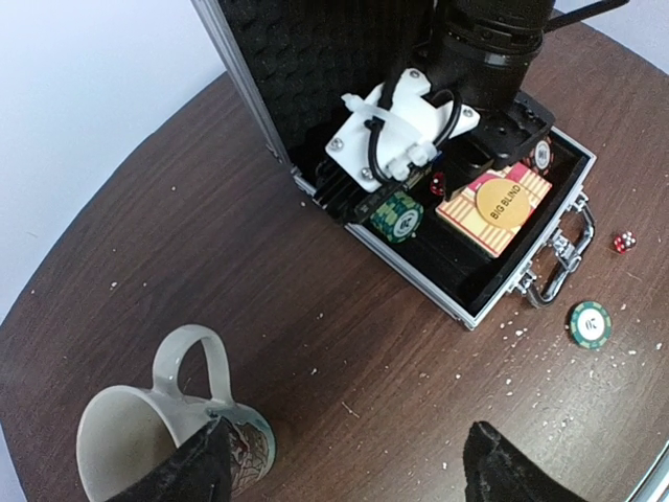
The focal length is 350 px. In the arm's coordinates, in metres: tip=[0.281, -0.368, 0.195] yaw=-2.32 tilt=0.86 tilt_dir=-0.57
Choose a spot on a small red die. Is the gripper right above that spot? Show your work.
Small red die: at (625, 241)
Where the gripper would land: (392, 420)
Error right in the picture ≈ 0.223 m
Error up in the picture ≈ 0.128 m
Picture right, in the arm's axes = (cos(yaw), sin(yaw)) = (cos(-2.32), sin(-2.32)) = (-0.681, -0.732)
Picture up, in the arm's axes = (-sin(yaw), cos(yaw)) = (0.732, -0.681)
Move = error right * picture right + error up * picture up = 0.223 * (-0.681, -0.732) + 0.128 * (0.732, -0.681) = (-0.058, -0.250) m
New position = tip + move = (0.281, -0.368) + (-0.058, -0.250) = (0.223, -0.618) m
Length of the move = sqrt((-0.058)^2 + (-0.250)^2) = 0.257 m
Lined up (within 0.02 m)? 0.257 >= 0.02, so no
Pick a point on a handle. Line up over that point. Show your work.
Handle: at (184, 337)
Where the gripper would land: (392, 420)
Error right in the picture ≈ -0.109 m
Error up in the picture ≈ 0.046 m
Picture right, in the arm's axes = (cos(yaw), sin(yaw)) = (cos(-2.32), sin(-2.32)) = (-0.681, -0.732)
Picture up, in the arm's axes = (-sin(yaw), cos(yaw)) = (0.732, -0.681)
Move = error right * picture right + error up * picture up = -0.109 * (-0.681, -0.732) + 0.046 * (0.732, -0.681) = (0.108, 0.048) m
New position = tip + move = (0.281, -0.368) + (0.108, 0.048) = (0.389, -0.320) m
Length of the move = sqrt(0.108^2 + 0.048^2) = 0.118 m
Already lined up (within 0.02 m)? 0.118 >= 0.02, so no
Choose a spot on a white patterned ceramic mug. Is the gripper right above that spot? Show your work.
White patterned ceramic mug: at (131, 426)
Where the gripper would land: (392, 420)
Error right in the picture ≈ -0.165 m
Error up in the picture ≈ -0.015 m
Picture right, in the arm's axes = (cos(yaw), sin(yaw)) = (cos(-2.32), sin(-2.32)) = (-0.681, -0.732)
Picture up, in the arm's axes = (-sin(yaw), cos(yaw)) = (0.732, -0.681)
Move = error right * picture right + error up * picture up = -0.165 * (-0.681, -0.732) + (-0.015) * (0.732, -0.681) = (0.101, 0.131) m
New position = tip + move = (0.281, -0.368) + (0.101, 0.131) = (0.382, -0.237) m
Length of the move = sqrt(0.101^2 + 0.131^2) = 0.165 m
Lined up (within 0.02 m)? 0.165 >= 0.02, so no
